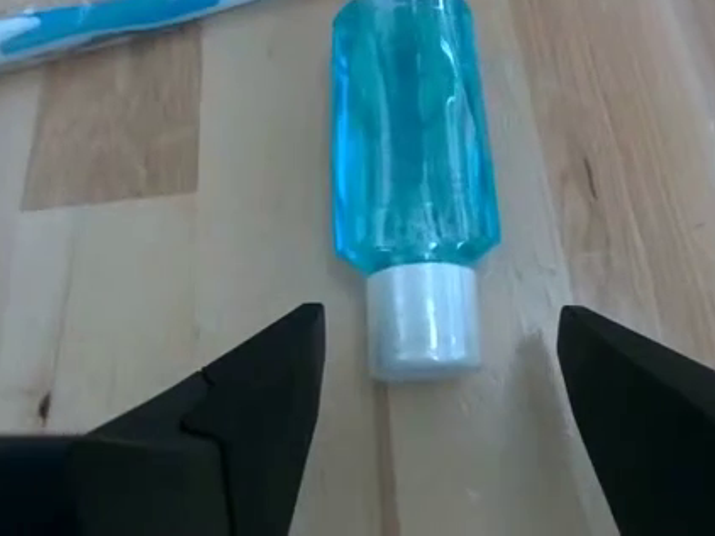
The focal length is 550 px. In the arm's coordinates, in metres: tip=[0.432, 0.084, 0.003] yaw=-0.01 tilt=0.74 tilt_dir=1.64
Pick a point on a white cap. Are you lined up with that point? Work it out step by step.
White cap: pixel (424, 321)
Spot straight below the gripper: (443, 326)
Offset right in the picture ~ -0.003 m
Offset up in the picture ~ -0.001 m
Picture right, in the arm's axes = (cos(yaw), sin(yaw)) = (cos(-0.01), sin(-0.01)) = (1.000, -0.010)
Picture up, in the arm's axes = (-sin(yaw), cos(yaw)) = (0.010, 1.000)
Move = offset right * picture right + offset up * picture up = -0.003 * (1.000, -0.010) + (-0.001) * (0.010, 1.000) = (-0.003, -0.001) m
New position = tip + move = (0.432, 0.084) + (-0.003, -0.001) = (0.429, 0.083) m
Length of the move = sqrt((-0.003)**2 + (-0.001)**2) = 0.003 m
Lined up (within 0.02 m)? 0.003 < 0.02, so yes
